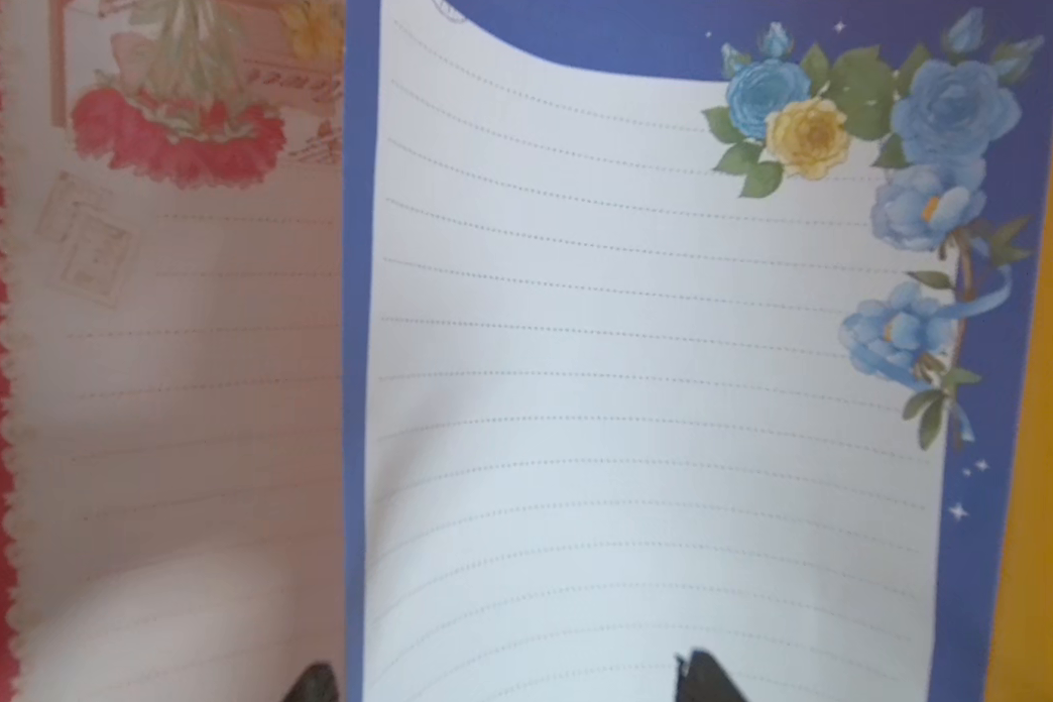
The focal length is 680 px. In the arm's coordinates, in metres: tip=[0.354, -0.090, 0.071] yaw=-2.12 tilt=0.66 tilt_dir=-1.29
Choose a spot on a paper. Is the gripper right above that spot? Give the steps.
Paper: at (685, 330)
Spot straight below the gripper: (421, 587)
Gap right in the picture ≈ 0.060 m
Gap up in the picture ≈ 0.044 m
Picture right, in the arm's axes = (cos(yaw), sin(yaw)) = (cos(-2.12), sin(-2.12)) = (-0.522, -0.853)
Picture up, in the arm's axes = (-sin(yaw), cos(yaw)) = (0.853, -0.522)
Move = gap right × picture right + gap up × picture up = 0.060 × (-0.522, -0.853) + 0.044 × (0.853, -0.522) = (0.006, -0.074) m
Target = tip + move = (0.354, -0.090) + (0.006, -0.074) = (0.360, -0.164) m
Distance to move = √(0.006² + (-0.074)²) = 0.074 m
Lined up (within 0.02 m)? 0.074 ≥ 0.02, so no
